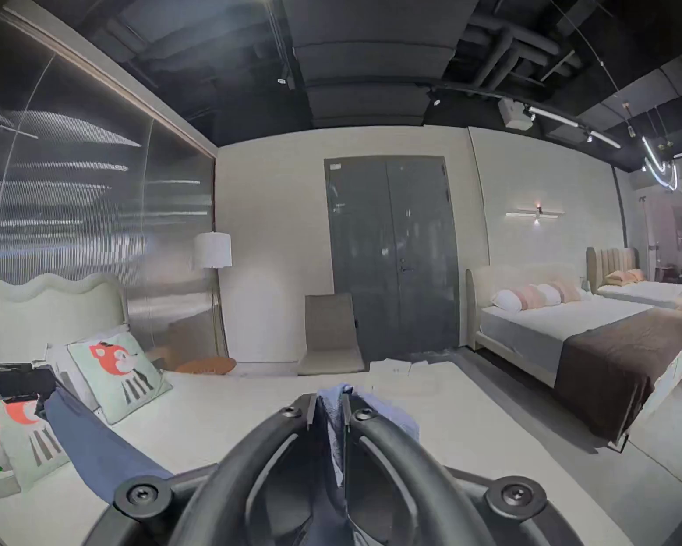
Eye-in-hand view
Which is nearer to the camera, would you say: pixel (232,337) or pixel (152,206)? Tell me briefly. Of pixel (232,337) and pixel (152,206), nearest the camera position is pixel (152,206).
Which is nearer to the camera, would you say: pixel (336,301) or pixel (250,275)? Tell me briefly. Of pixel (336,301) and pixel (250,275), nearest the camera position is pixel (336,301).
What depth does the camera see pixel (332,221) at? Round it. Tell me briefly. The camera is separated from pixel (332,221) by 273 cm.
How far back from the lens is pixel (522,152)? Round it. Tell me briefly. The estimated depth of pixel (522,152) from the camera is 263 cm.
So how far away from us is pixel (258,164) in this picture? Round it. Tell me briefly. The range from the camera to pixel (258,164) is 275 cm.
